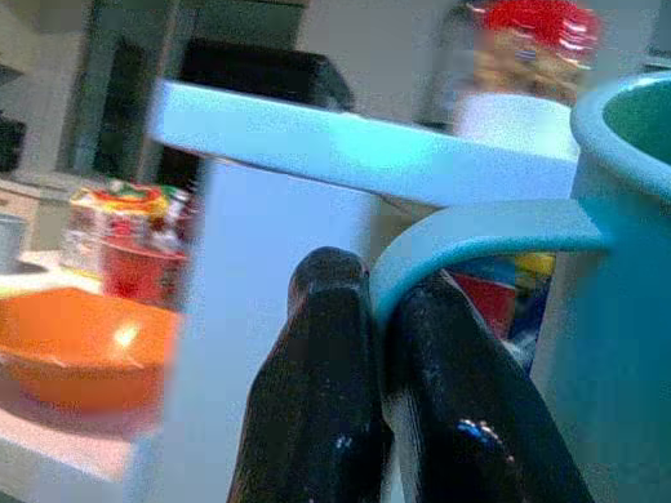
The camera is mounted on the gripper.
Give me the direct distance from point (x=58, y=276) to point (x=205, y=308). Give it in inches. Reply in plain English.
The distance separating point (x=58, y=276) and point (x=205, y=308) is roughly 23.1 in.
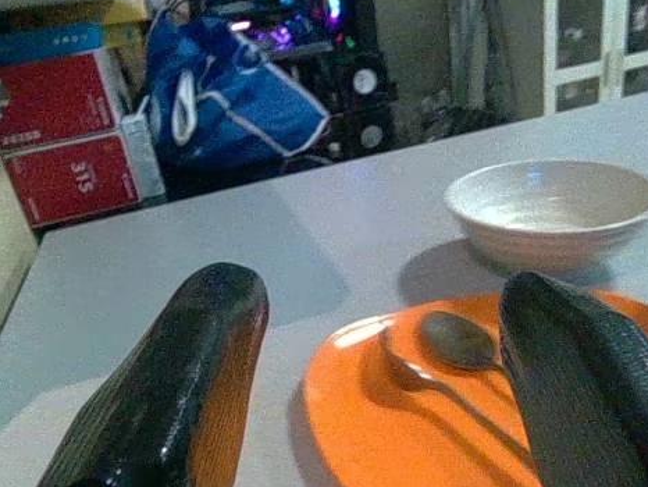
Give me the direct distance from point (x=626, y=363) to point (x=434, y=128). Give it in inches. Reply in plain English.
The distance separating point (x=626, y=363) and point (x=434, y=128) is roughly 37.1 in.
